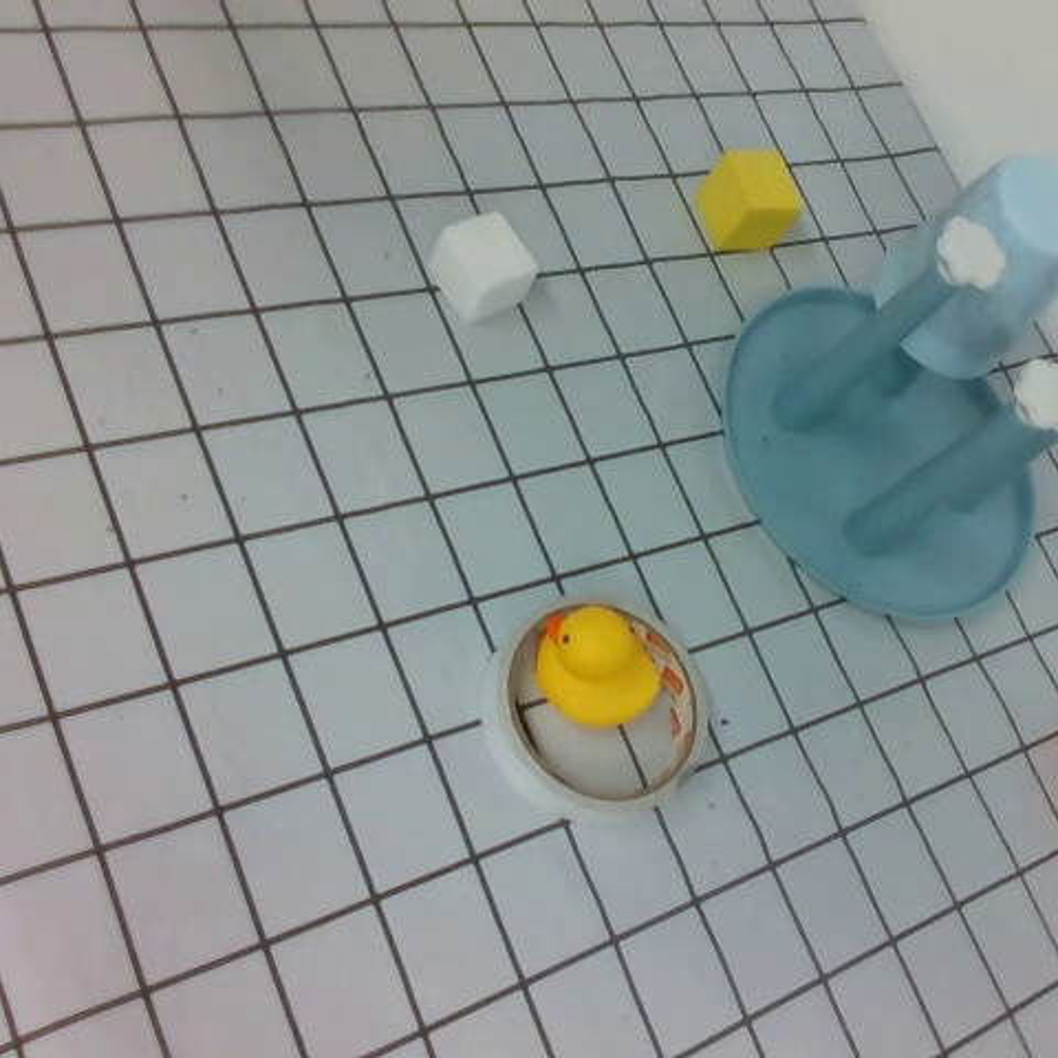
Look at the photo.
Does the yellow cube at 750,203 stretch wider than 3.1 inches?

Nope.

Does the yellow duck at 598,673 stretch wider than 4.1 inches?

Nope.

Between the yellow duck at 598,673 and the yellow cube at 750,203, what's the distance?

About 27.0 centimetres, straight-line.

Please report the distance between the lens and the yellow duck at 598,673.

Roughly 51.5 centimetres from the viewpoint.

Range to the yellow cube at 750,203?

Around 65.8 centimetres.

